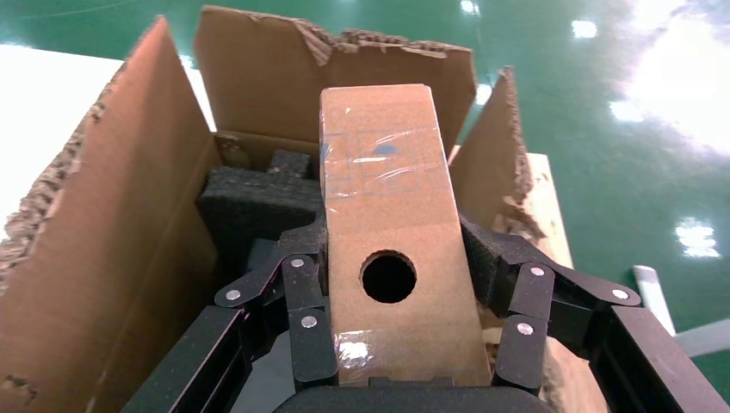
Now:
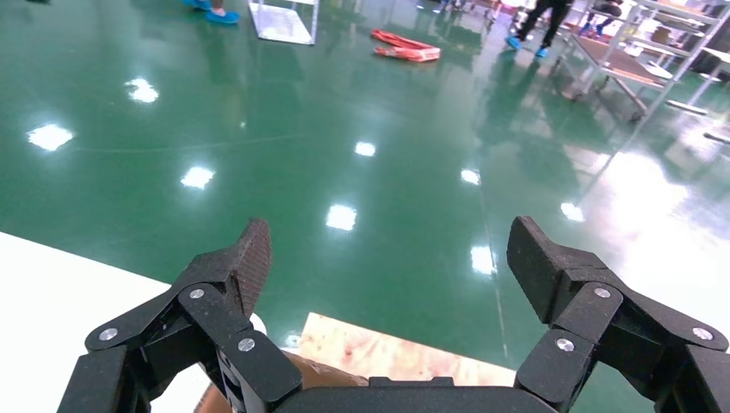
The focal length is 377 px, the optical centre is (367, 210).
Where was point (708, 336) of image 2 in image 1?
on the gripper
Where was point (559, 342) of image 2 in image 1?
on the gripper
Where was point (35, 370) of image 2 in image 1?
[35, 131]
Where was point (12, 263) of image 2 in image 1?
out of view
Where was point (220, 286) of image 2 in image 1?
on the gripper
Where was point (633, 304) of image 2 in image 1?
on the gripper
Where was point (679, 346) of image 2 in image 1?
on the gripper
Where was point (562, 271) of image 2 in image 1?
on the gripper
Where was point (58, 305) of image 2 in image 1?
[34, 82]
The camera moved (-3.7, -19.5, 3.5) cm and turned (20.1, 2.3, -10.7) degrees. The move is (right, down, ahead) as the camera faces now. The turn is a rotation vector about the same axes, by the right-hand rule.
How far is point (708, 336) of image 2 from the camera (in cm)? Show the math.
Same point in image 1: it moves with the camera, so can't triangulate
Depth: about 8.7 cm
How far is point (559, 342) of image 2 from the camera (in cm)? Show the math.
Same point in image 1: it moves with the camera, so can't triangulate
Depth: about 8.1 cm
